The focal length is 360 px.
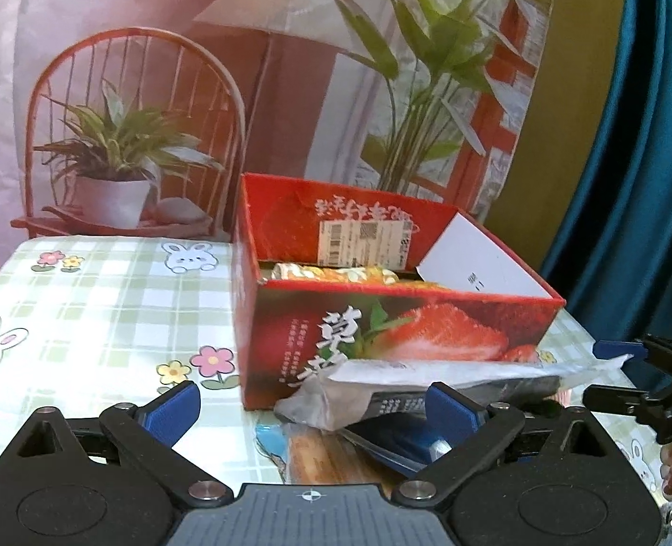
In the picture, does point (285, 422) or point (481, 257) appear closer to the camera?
point (285, 422)

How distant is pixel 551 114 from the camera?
0.588m

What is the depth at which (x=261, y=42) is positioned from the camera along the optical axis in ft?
1.417

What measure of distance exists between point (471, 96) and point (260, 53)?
14.54 inches

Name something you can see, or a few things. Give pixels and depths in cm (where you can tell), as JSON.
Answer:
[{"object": "grey plastic pouch", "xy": [414, 388]}, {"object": "red strawberry box", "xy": [395, 321], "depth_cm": 24.7}, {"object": "tablecloth", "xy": [80, 312], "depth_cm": 29.7}, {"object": "blue flat packet", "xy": [395, 443], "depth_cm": 18.4}]

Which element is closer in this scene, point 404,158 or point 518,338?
point 518,338

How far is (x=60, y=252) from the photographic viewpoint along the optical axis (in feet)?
1.230

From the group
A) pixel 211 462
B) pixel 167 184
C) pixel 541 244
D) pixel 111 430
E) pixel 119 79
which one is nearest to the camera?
pixel 111 430

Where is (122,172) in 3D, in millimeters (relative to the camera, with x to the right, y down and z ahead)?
(-333, -165, 472)

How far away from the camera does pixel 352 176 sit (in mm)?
614

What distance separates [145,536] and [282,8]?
22.42 inches

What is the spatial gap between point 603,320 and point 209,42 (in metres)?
0.873

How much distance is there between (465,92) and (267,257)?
0.456m

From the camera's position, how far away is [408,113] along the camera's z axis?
56.0 cm

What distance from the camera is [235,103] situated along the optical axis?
0.475 metres

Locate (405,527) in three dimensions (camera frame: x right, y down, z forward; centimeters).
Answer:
(1.2, 4.2, 4.7)

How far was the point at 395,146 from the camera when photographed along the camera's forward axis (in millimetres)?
596

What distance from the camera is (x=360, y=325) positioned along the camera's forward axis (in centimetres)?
24.1
